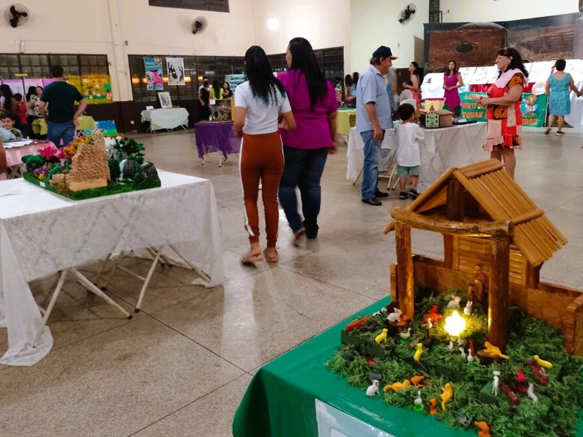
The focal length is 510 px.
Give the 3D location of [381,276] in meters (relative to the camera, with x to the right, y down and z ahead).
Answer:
(0.60, 0.39, 3.38)

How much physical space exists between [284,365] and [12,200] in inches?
88.4

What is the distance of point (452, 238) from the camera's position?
4.27 feet

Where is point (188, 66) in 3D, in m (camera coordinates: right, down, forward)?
(-3.30, -4.86, 16.23)

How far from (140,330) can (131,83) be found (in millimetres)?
13610

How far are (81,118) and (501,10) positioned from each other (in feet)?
36.8

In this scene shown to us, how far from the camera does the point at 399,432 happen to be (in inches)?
39.0

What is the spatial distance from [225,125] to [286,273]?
5.55 meters

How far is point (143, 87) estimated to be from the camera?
15385mm

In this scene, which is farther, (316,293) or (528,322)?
(316,293)

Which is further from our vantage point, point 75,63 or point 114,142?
point 75,63

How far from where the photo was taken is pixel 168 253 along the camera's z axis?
12.6 ft

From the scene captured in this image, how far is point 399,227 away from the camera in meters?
1.24

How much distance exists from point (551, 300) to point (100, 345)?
2.25 metres

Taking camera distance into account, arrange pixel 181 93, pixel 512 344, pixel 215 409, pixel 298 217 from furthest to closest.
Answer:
pixel 181 93, pixel 298 217, pixel 215 409, pixel 512 344

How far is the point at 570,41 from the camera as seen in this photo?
12454 millimetres

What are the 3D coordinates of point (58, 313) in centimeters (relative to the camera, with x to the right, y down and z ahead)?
(-141, 58, 307)

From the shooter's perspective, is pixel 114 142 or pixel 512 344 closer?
pixel 512 344

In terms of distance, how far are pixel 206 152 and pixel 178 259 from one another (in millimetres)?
5269

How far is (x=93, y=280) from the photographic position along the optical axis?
355 centimetres

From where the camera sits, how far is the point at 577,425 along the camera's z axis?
3.20 feet

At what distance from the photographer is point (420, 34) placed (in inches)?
583

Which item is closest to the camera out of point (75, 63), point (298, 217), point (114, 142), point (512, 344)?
point (512, 344)
